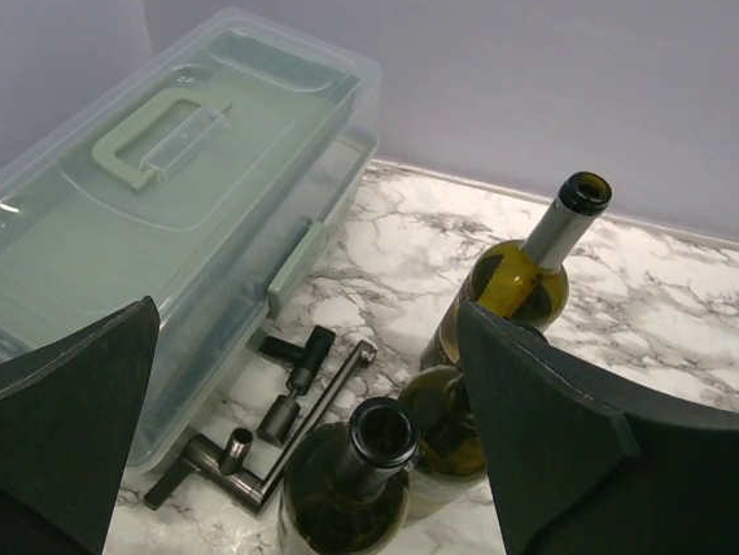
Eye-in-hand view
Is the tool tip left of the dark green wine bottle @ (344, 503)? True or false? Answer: true
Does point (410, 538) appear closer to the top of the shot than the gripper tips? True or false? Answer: false
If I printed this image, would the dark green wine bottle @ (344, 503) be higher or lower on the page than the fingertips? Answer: lower
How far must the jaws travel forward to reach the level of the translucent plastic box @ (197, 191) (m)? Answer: 0.197
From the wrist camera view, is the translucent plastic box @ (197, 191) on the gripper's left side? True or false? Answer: true
